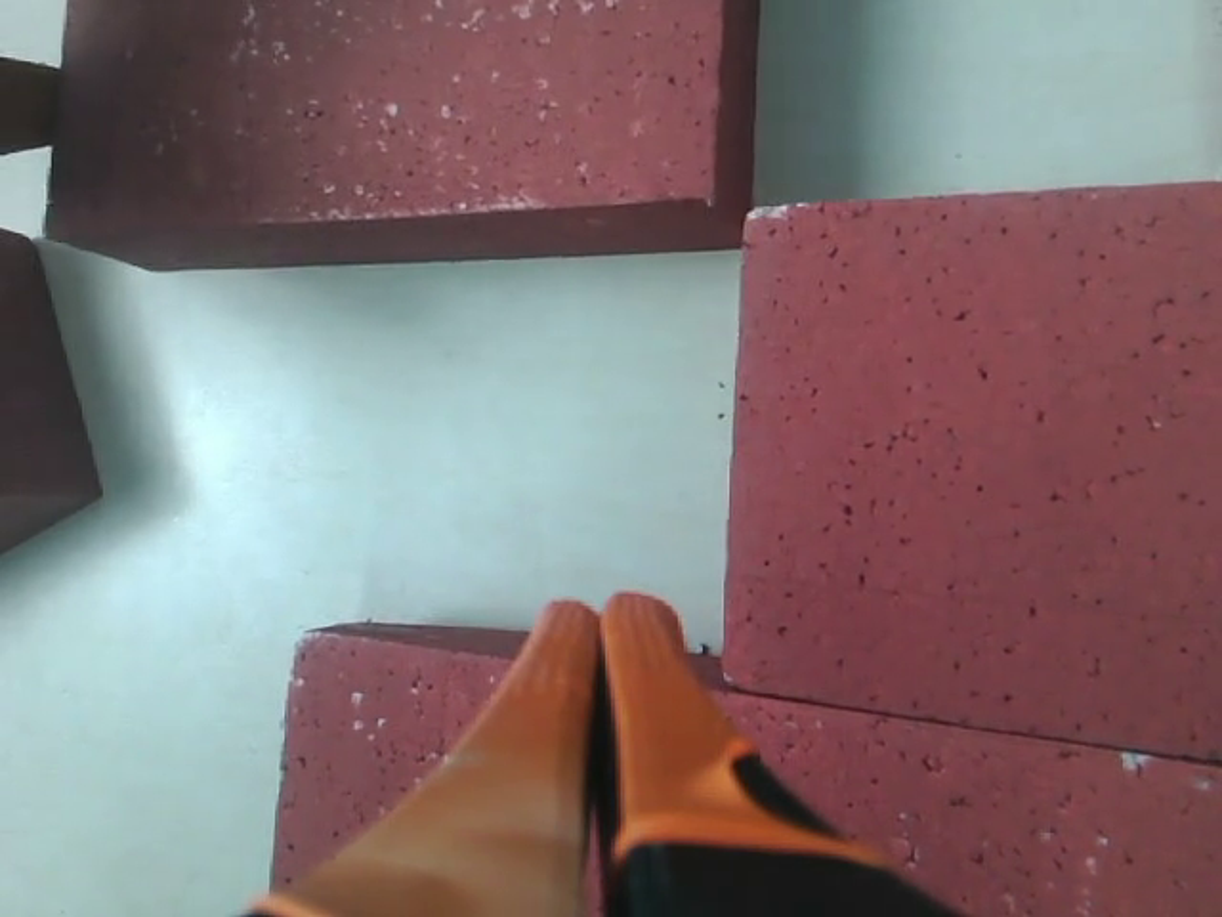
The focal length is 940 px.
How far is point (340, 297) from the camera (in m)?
0.338
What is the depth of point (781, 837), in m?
0.068
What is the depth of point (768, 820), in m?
0.071
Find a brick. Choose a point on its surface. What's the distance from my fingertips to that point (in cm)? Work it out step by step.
Where the fingertips would meet: at (604, 668), depth ≈ 12.0 cm
Brick: at (978, 501), depth ≈ 20.8 cm
Forward = object depth - fingertip depth = 20.8 - 12.0 = 8.8 cm
Right of the fingertips ≈ 8.2 cm
Down from the fingertips ≈ -1.4 cm
Distance = sqrt(forward^2 + right^2 + down^2) = sqrt(8.8^2 + 8.2^2 + (-1.4)^2) = 12.1 cm
